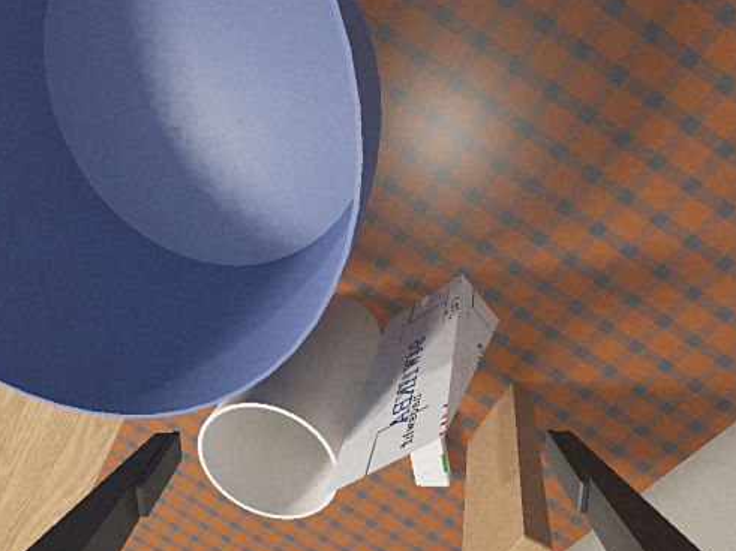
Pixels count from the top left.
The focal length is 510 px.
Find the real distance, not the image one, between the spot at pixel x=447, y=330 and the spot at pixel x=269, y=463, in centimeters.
11.3

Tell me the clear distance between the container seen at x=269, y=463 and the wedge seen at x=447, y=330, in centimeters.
0.4

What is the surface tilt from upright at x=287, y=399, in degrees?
0

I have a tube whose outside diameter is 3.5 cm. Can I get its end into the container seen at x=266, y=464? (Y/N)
Y

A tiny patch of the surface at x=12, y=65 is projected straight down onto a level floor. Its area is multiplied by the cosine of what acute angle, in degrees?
79

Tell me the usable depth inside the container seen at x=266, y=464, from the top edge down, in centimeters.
10.7

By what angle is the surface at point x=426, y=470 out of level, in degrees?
0

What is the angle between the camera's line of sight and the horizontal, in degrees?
63

